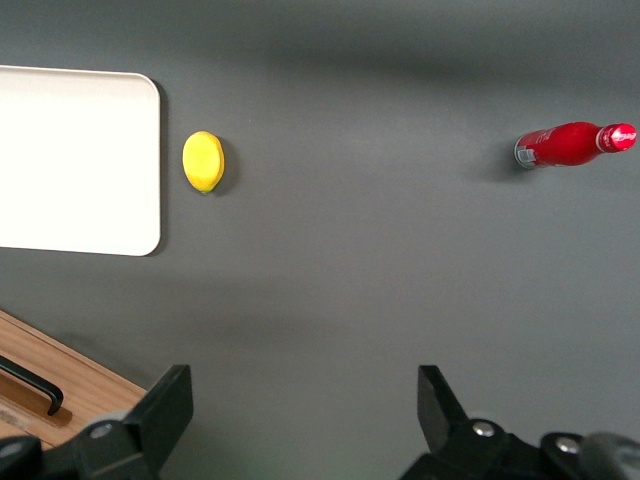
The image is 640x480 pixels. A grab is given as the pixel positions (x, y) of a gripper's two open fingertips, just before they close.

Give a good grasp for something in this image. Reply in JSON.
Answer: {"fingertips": [[180, 158], [236, 165]]}

